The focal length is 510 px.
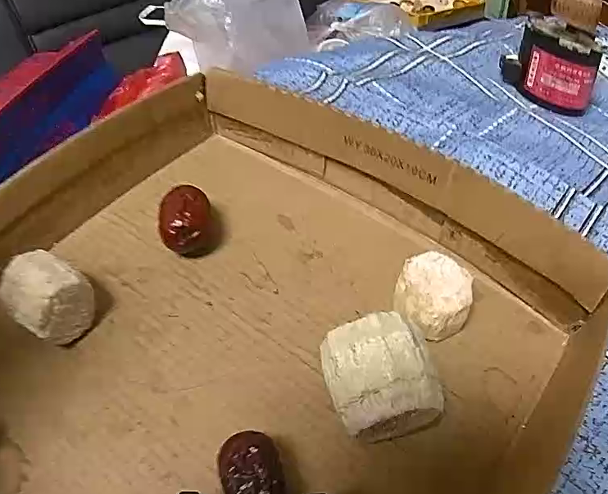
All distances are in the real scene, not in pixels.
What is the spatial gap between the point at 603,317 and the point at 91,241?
0.200 metres

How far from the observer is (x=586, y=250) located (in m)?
0.159

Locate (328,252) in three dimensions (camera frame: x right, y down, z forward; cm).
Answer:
(1.0, 0.2, 19.8)

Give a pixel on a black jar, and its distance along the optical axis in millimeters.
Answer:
[556, 66], 296 millimeters

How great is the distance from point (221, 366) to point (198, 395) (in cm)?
1.3

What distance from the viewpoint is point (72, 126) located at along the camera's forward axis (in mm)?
619

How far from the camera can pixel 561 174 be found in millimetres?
258

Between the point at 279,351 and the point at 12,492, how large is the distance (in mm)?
99

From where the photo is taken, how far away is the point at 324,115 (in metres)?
0.209

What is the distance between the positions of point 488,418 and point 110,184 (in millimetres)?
182

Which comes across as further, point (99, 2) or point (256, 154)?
point (99, 2)

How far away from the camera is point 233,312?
6.89 inches

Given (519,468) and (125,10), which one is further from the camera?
(125,10)

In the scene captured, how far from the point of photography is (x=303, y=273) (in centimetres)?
19.0

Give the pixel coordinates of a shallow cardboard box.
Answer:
[419,181]

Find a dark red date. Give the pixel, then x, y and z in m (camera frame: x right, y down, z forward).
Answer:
(253, 480), at (-0.012, 0.059, 0.117)

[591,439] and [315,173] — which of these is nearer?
[591,439]

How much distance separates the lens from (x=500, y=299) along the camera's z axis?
0.616 ft

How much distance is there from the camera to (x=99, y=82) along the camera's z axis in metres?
0.637

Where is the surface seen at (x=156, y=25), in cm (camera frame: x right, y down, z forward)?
(-26.9, -45.2, 90.1)
